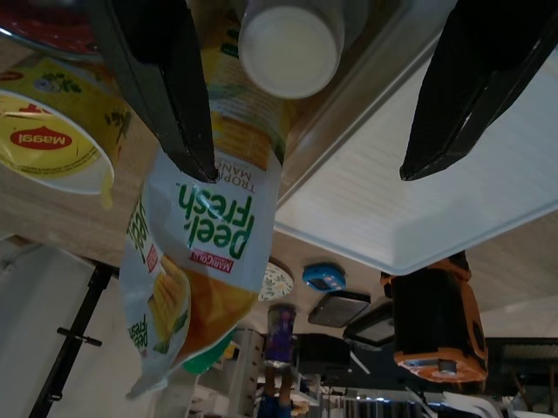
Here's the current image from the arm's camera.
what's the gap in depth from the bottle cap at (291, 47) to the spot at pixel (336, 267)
~38.3 cm.
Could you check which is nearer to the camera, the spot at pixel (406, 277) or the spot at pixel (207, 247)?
The spot at pixel (207, 247).
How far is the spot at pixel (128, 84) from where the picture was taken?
~6.6 cm.
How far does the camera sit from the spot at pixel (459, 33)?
~7.3 cm.
